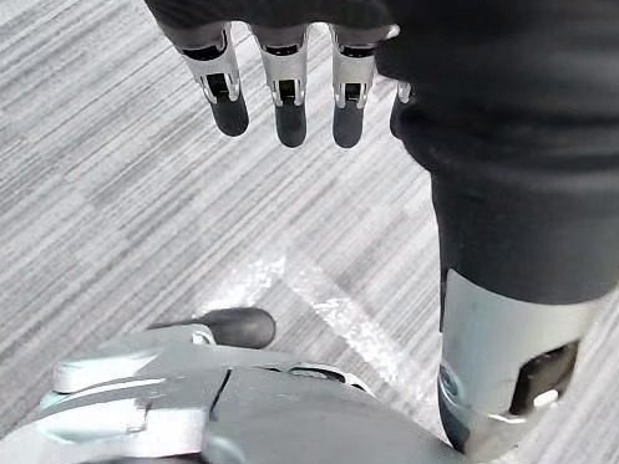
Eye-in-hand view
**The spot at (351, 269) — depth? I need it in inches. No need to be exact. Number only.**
22

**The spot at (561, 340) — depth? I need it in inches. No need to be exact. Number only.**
3

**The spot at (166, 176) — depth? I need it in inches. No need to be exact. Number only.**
21

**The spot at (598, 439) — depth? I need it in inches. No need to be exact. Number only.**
22

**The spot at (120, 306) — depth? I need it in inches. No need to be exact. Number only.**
20

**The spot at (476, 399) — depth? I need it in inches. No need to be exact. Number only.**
3

